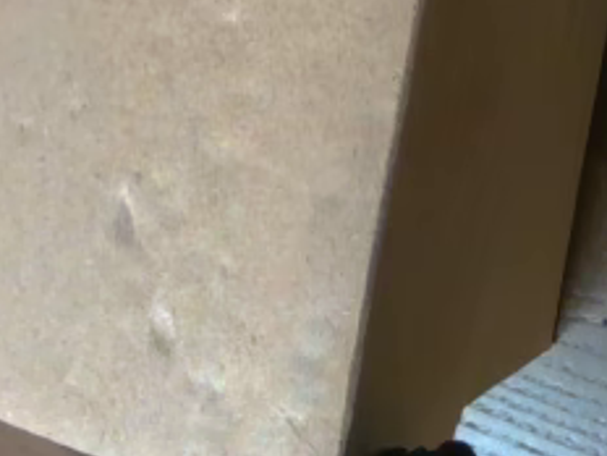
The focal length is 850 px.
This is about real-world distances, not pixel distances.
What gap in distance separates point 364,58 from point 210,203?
0.022 metres

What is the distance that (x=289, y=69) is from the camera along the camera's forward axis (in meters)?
0.087

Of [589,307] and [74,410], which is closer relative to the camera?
[74,410]

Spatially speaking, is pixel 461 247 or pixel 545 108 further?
pixel 545 108

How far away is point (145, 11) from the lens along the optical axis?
0.094 meters

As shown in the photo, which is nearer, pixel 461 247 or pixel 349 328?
pixel 349 328

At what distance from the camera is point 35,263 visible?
0.101m

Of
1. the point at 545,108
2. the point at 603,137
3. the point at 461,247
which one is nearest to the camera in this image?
the point at 461,247

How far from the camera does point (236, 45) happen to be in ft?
0.294

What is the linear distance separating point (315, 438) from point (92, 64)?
0.047m

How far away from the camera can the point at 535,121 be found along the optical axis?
127 mm

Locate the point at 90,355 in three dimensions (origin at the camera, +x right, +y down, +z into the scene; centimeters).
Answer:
(-2.3, 1.4, 9.7)

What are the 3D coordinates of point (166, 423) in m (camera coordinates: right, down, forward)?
(-0.014, 0.020, 0.093)

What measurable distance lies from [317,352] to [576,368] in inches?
4.28

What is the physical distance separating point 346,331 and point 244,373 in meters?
0.012

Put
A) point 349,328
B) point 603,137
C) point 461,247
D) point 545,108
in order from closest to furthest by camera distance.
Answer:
point 349,328
point 461,247
point 545,108
point 603,137

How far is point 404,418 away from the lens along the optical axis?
3.91 inches

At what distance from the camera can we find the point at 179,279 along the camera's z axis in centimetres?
9.2

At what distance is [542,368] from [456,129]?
10.0cm

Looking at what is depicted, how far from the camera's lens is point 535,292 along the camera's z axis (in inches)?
5.95

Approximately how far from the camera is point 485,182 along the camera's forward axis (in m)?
0.110

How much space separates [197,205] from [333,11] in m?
0.025

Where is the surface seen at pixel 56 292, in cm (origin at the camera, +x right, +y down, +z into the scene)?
(-2.7, 0.7, 9.9)
